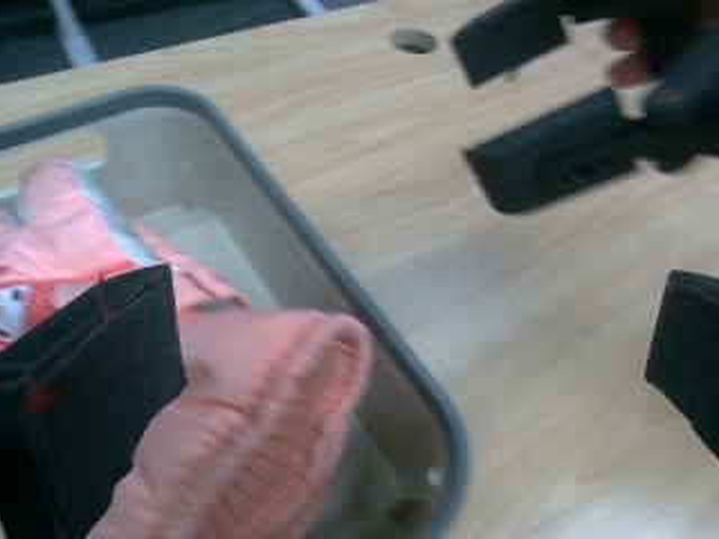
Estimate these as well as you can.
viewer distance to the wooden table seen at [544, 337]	12 inches
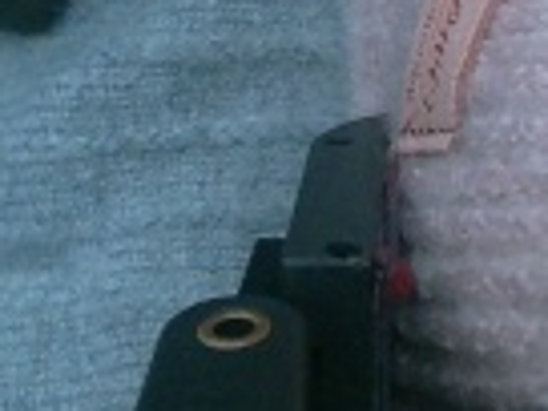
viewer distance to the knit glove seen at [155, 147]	6 inches
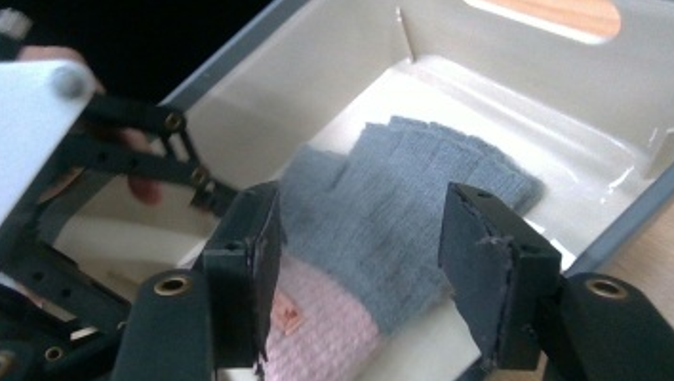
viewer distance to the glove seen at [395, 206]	8 inches
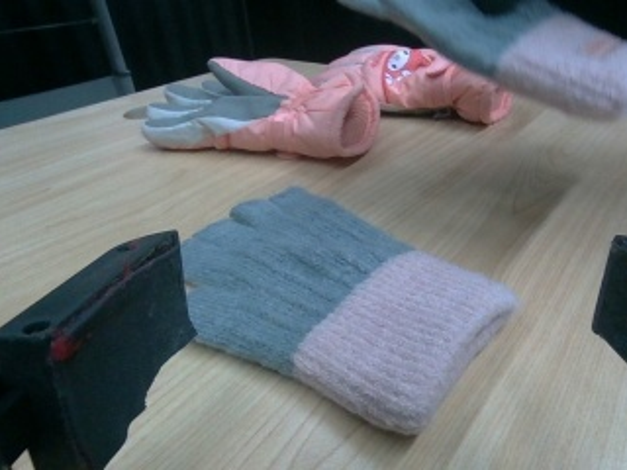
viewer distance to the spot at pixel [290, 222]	9 inches
